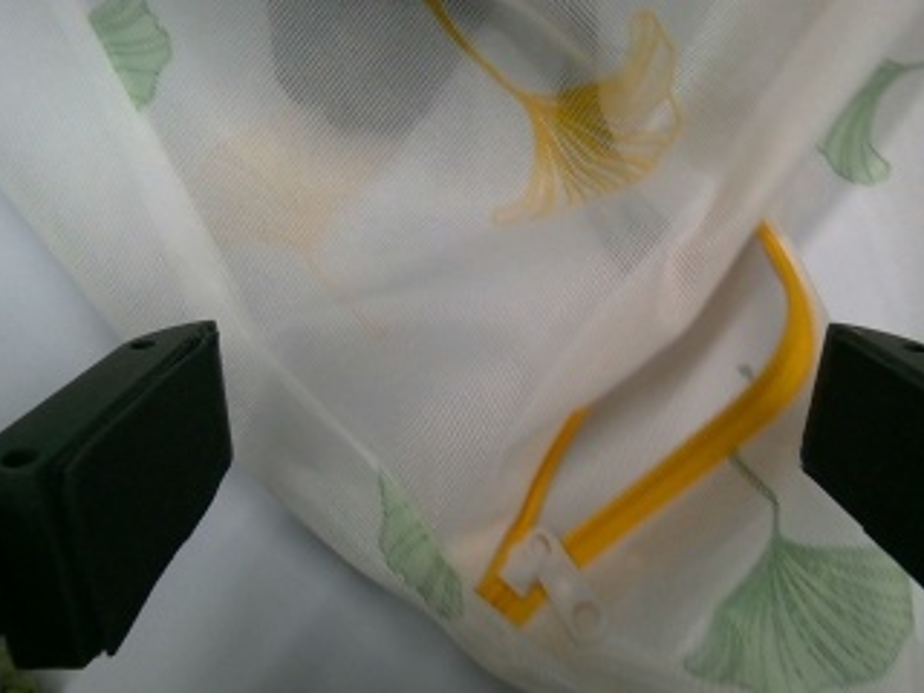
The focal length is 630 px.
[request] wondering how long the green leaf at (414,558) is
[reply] 21 mm
